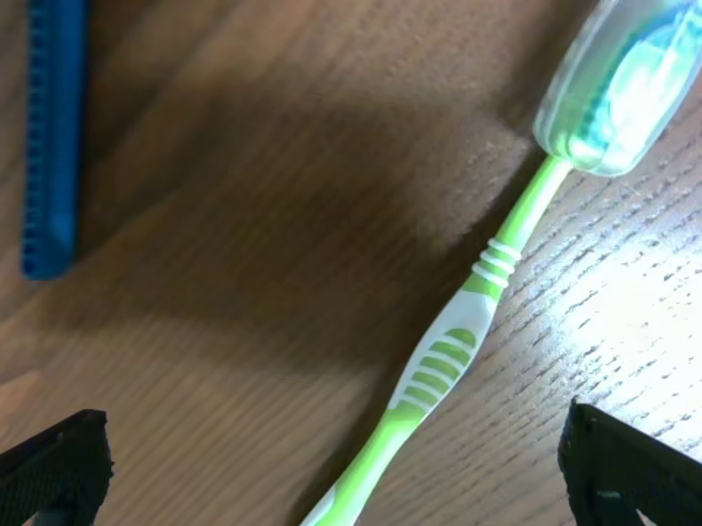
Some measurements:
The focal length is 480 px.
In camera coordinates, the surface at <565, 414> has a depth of thirteen centimetres.
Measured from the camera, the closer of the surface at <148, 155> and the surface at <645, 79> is the surface at <645, 79>.
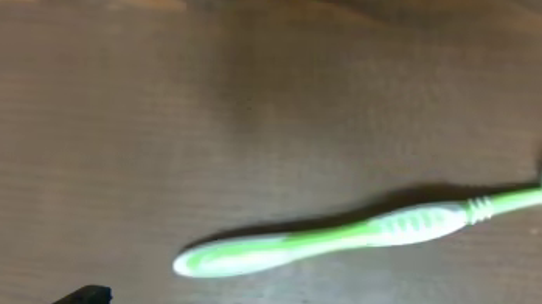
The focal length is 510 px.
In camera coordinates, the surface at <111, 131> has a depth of twenty-two centimetres.
